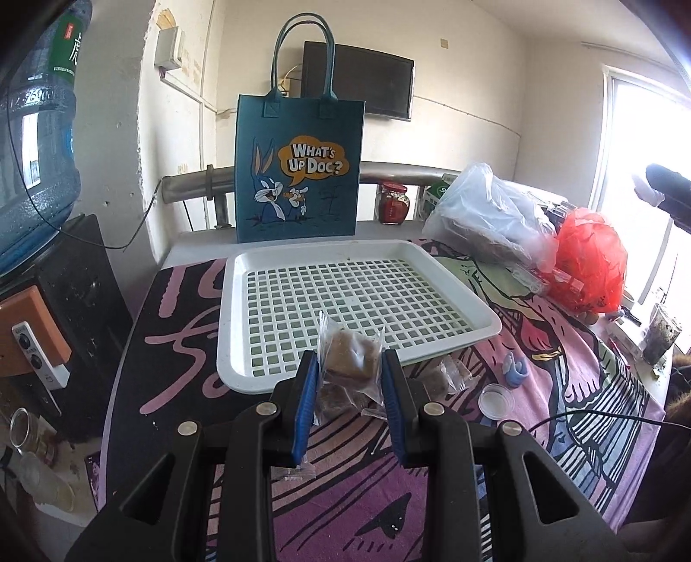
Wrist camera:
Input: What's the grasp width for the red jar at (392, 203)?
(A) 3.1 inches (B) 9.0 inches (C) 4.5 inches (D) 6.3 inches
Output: (A)
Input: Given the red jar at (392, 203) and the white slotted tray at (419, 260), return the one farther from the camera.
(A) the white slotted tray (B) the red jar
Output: (B)
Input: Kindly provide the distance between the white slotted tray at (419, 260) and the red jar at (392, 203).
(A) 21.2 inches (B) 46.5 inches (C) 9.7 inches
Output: (C)
